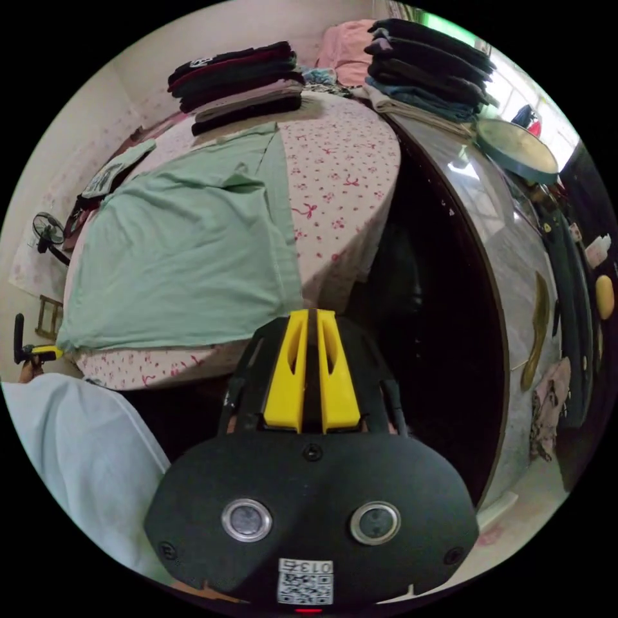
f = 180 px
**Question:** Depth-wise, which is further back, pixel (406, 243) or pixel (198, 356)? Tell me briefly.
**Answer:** Pixel (406, 243).

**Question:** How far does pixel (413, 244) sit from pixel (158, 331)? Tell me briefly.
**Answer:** approx 0.76 metres

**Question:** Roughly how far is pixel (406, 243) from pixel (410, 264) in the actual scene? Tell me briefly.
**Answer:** Approximately 0.09 metres.

